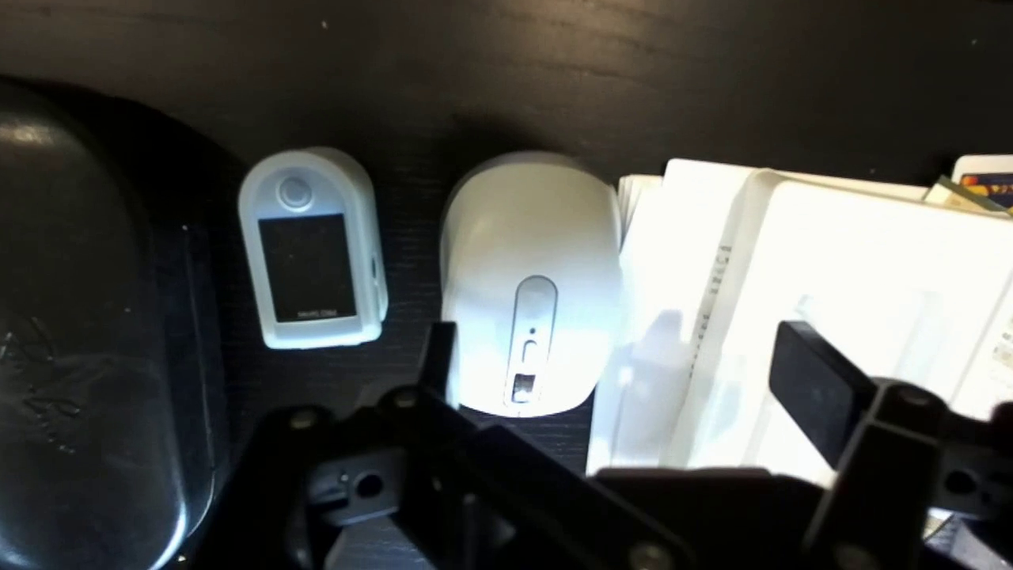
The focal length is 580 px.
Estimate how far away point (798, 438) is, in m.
0.227
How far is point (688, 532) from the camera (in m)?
0.083
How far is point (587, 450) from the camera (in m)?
0.240
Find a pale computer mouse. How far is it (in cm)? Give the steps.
Position in the image: (529, 240)
Endpoints: (443, 285), (621, 283)
Size in the image = sqrt((621 - 443)**2 + (285 - 283)**2) = 178 px
Real size ~ 5.7 cm
Distance = focal length * real size / size in the image = 580 * 5.7 / 178 = 18.6 cm
